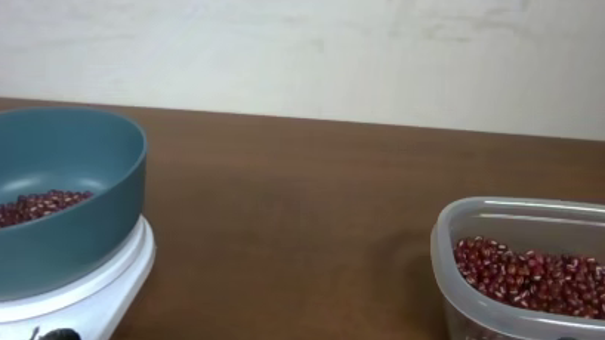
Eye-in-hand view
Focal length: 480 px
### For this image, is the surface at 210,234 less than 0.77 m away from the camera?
yep

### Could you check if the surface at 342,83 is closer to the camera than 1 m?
yep

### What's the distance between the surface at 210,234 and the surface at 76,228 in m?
0.153 m

